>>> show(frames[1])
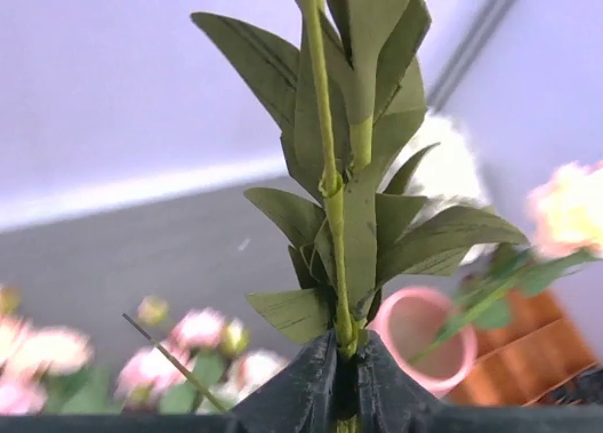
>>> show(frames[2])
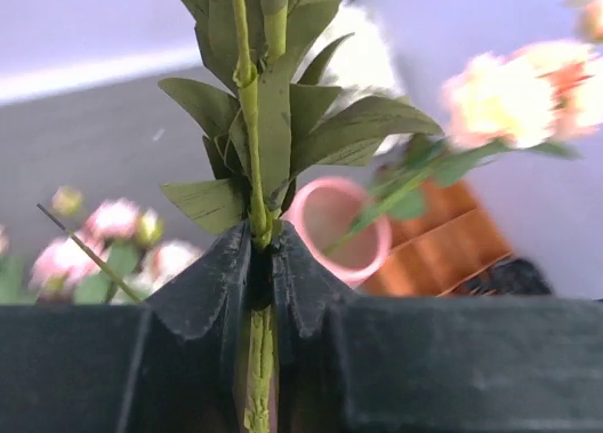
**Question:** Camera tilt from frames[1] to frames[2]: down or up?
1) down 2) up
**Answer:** 1

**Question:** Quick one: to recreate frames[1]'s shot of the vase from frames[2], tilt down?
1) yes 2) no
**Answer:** 2

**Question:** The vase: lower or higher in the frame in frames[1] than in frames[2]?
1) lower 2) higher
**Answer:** 1

